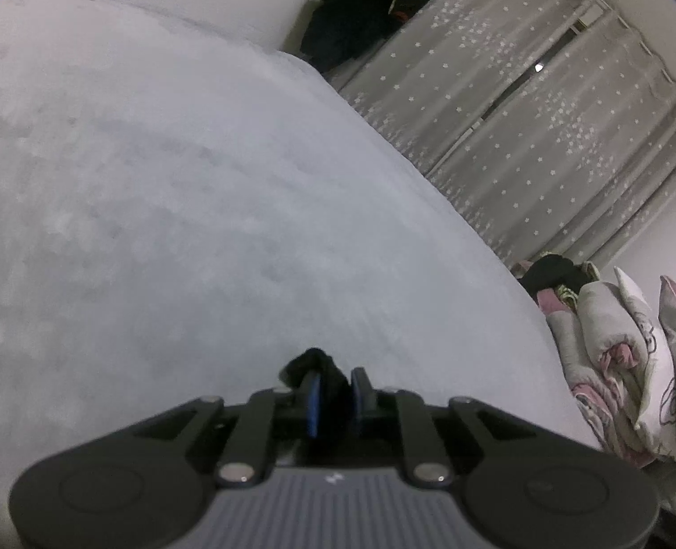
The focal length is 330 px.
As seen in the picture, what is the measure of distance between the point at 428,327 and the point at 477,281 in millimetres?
347

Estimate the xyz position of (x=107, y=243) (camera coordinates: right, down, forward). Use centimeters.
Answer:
(-10.0, -1.5, 11.9)

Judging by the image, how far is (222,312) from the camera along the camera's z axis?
144 mm

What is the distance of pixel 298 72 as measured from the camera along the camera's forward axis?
3.077 feet

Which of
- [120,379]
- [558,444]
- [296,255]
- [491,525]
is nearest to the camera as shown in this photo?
[491,525]

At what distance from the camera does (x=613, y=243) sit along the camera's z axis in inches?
68.96

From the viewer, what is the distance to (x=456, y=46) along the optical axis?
1713 mm

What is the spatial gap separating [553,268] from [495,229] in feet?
1.873

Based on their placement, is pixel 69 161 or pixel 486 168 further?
pixel 486 168

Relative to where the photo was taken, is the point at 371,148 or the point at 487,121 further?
the point at 487,121

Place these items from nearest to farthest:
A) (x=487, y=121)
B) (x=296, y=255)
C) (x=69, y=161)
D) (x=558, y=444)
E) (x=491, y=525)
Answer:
(x=491, y=525)
(x=558, y=444)
(x=69, y=161)
(x=296, y=255)
(x=487, y=121)

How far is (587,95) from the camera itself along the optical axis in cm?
151.4

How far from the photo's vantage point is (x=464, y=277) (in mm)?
526

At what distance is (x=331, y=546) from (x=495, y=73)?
2.377 m

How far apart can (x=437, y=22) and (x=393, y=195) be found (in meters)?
2.008

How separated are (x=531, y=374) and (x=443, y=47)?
213.1cm

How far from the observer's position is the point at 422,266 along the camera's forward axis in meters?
0.396

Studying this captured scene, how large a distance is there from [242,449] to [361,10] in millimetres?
2210

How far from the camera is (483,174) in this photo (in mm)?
1954

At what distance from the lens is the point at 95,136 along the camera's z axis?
151 mm

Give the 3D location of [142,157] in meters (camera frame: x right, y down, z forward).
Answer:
(-0.120, -0.075, 0.172)

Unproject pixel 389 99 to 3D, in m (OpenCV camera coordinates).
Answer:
(0.340, -1.162, 1.976)

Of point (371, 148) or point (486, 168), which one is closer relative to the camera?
point (371, 148)
